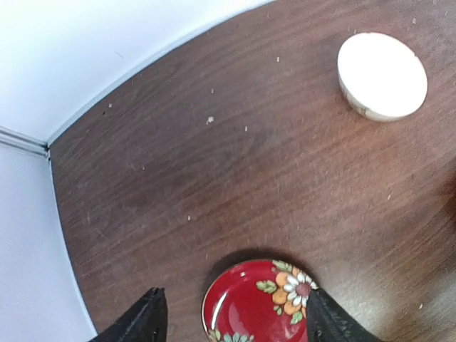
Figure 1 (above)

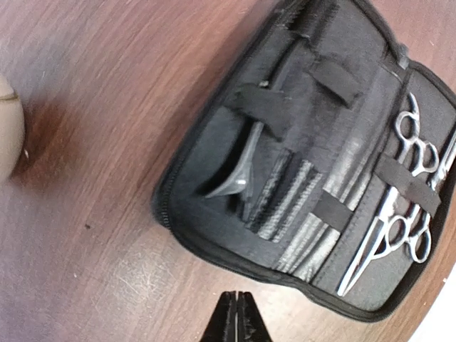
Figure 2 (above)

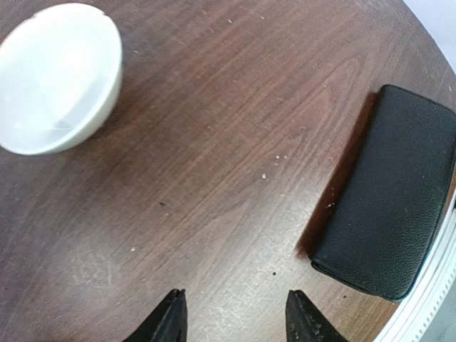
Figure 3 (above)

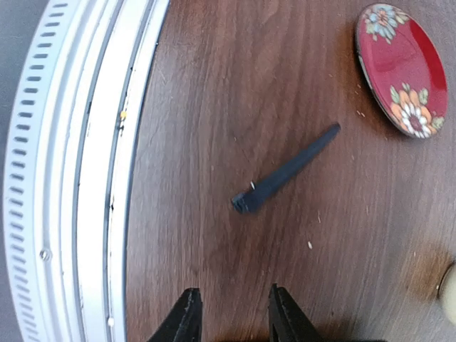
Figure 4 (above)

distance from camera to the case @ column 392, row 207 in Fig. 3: 0.190 m
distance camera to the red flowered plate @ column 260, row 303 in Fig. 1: 0.272 m
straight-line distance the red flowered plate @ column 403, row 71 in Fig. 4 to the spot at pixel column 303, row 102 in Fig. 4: 0.141 m
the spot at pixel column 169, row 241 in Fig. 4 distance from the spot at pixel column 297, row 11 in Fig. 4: 0.240 m
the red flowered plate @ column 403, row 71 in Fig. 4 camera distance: 0.207 m
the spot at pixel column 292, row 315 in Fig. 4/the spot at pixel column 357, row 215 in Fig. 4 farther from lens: the spot at pixel column 357, row 215 in Fig. 4
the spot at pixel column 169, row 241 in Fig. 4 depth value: 0.182 m
